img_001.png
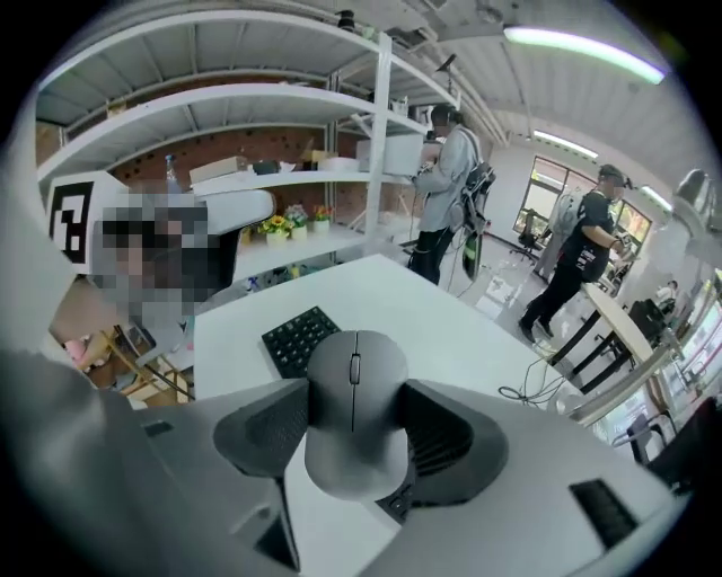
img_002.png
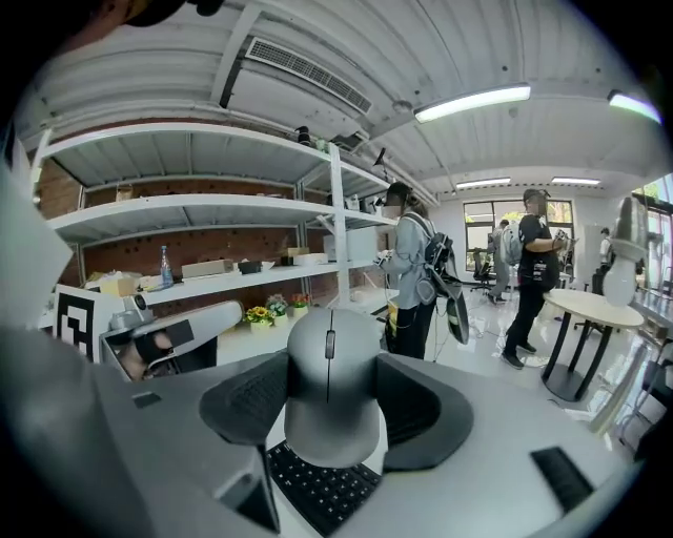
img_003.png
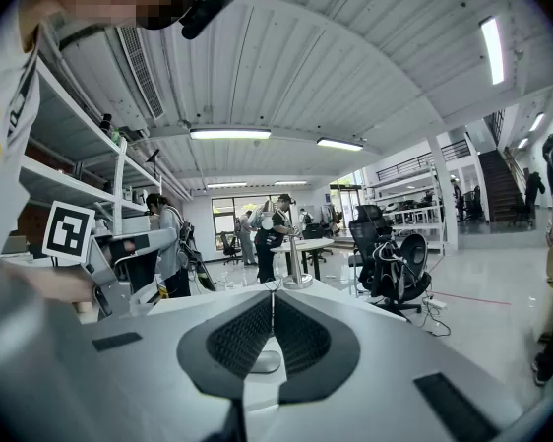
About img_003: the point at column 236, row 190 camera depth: 4917 millimetres
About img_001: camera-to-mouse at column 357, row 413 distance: 91 millimetres
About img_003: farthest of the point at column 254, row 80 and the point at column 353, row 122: The point at column 353, row 122
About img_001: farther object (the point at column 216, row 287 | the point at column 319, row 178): The point at column 319, row 178
